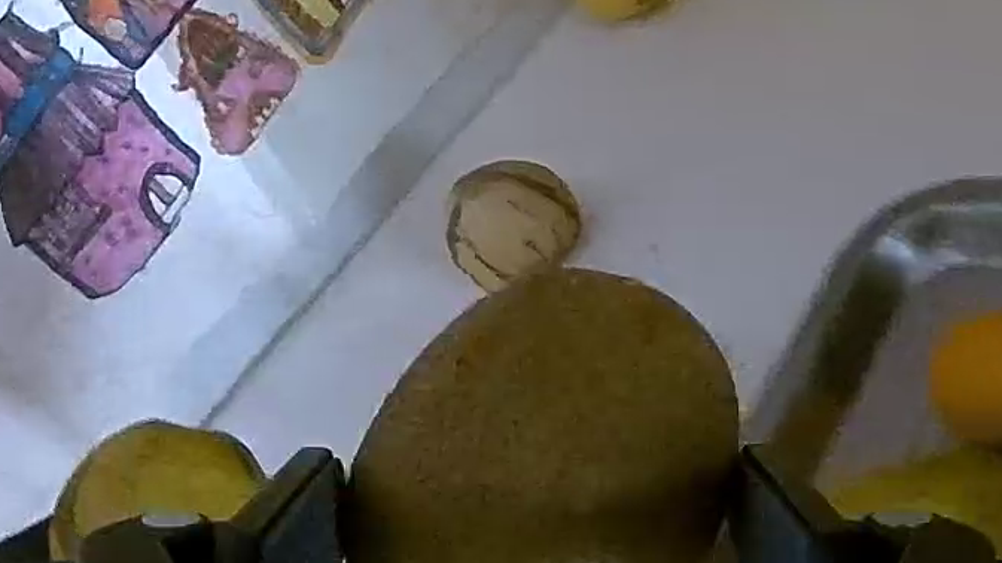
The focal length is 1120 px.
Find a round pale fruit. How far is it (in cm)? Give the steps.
Location: (514, 222)
Opposite edges: (446, 243), (574, 195)
Apparent size = √((574 − 446)² + (243 − 195)²) = 137 px
Physical size ≈ 5.0 cm
Distance from the camera = focal length × physical size / apparent size = 1120 × 5.0 / 137 = 40.9 cm
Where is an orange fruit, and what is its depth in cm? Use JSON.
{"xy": [998, 379], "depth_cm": 24.3}
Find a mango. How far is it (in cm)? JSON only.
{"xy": [154, 483], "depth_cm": 22.2}
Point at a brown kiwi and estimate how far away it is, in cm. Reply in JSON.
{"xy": [548, 475], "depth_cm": 12.2}
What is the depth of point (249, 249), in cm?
45.2
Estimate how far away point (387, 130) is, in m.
0.50
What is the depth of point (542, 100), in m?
0.51
